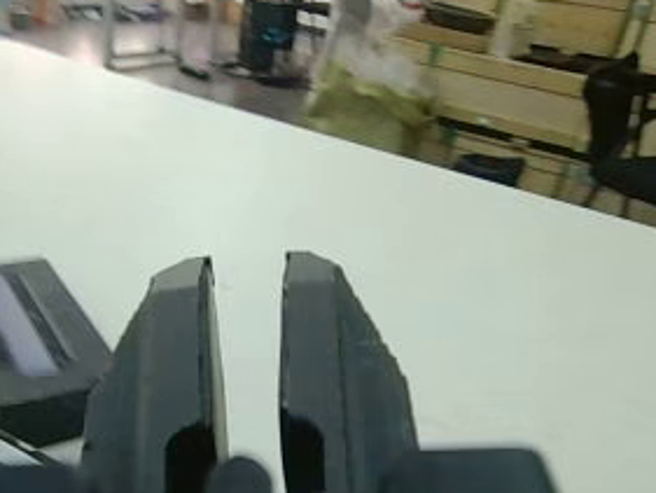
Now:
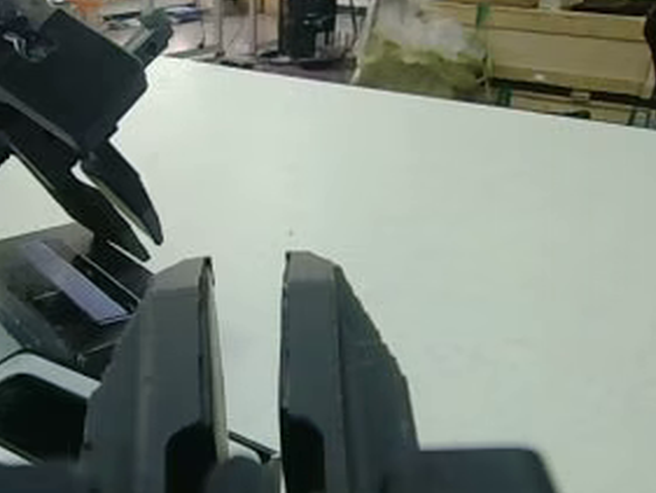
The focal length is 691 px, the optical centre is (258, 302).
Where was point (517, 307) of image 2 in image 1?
[432, 384]
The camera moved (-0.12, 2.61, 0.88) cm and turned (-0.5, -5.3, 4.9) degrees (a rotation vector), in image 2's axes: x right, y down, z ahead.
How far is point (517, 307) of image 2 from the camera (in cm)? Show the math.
Match in image 1: (432, 384)
Lens distortion: small
With the camera's turn undone = (432, 384) rotated by (0.5, 5.3, -4.9) degrees = (508, 362)
Disparity in y = 362 - 307 = 55 px
Pixels from centre = 362 - 302 = 60 px
Depth = (focal length * move down - pixels from centre * move ahead) / disparity = (691 * 2.61 - 60 * 0.88) / 55 = (1803.51 - 52.8) / 55 = 1750.71 / 55 = 31.8 cm
